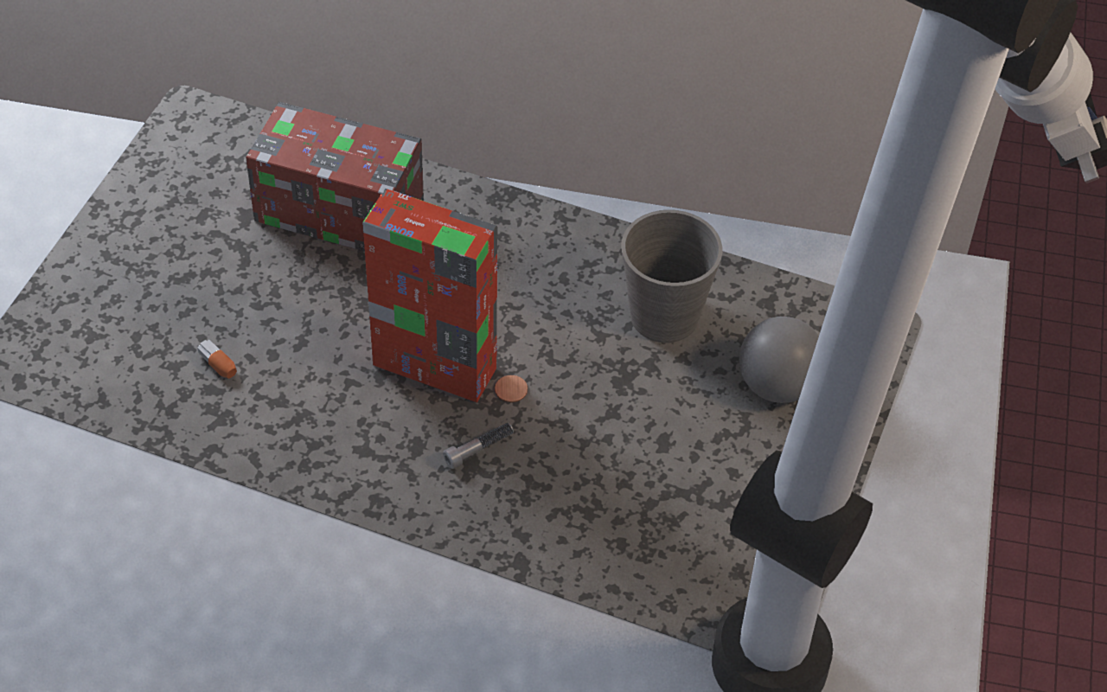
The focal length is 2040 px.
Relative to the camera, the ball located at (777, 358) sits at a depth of 5.1 feet.
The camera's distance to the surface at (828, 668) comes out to 4.6 feet.
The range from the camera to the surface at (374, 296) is 5.0 feet.
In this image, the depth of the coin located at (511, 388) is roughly 5.2 feet.
